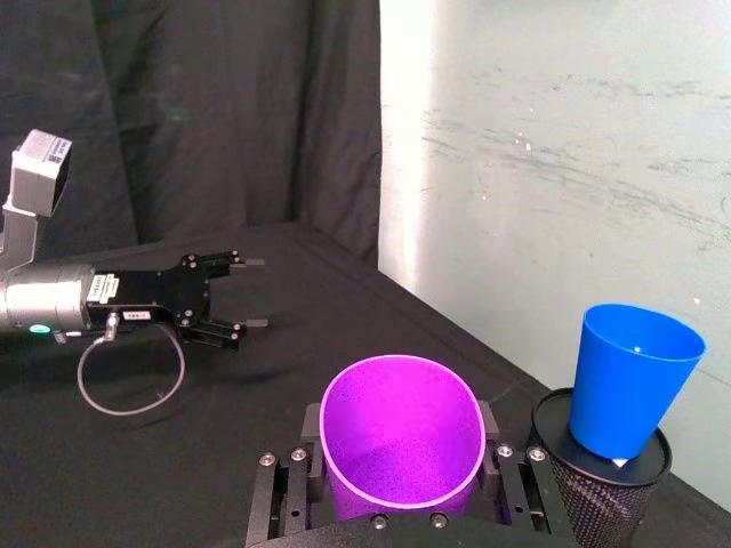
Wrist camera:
Input: wondering how long the blue cup at (635,393) is
Output: About 9.5 centimetres, I think.
Input: Out of the blue cup at (635,393) and the purple cup at (402,427), which one is the farther away?
Output: The blue cup sits farther back.
